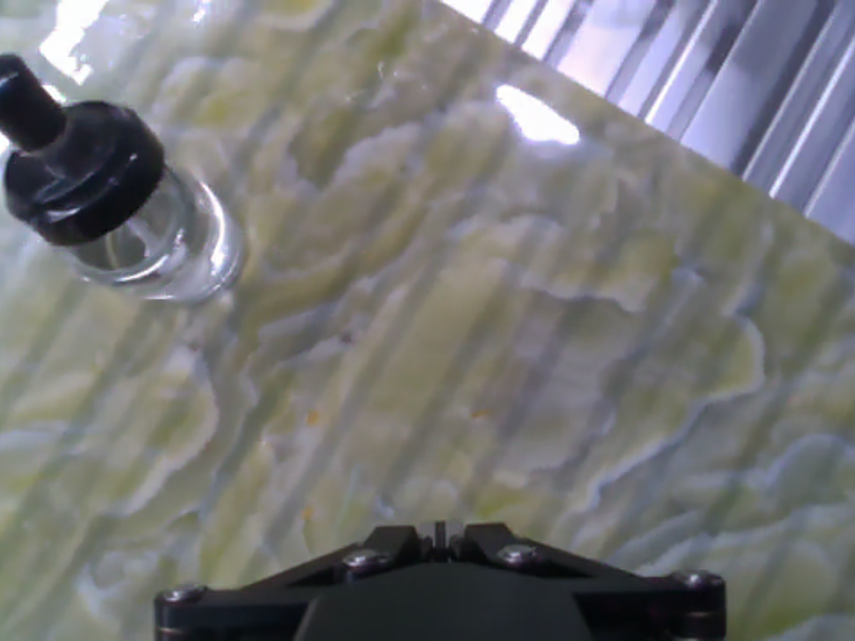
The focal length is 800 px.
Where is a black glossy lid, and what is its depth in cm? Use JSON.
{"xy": [84, 170], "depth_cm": 31.7}
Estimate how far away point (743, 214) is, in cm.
44.8
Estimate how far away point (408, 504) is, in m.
0.433
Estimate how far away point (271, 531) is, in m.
0.430
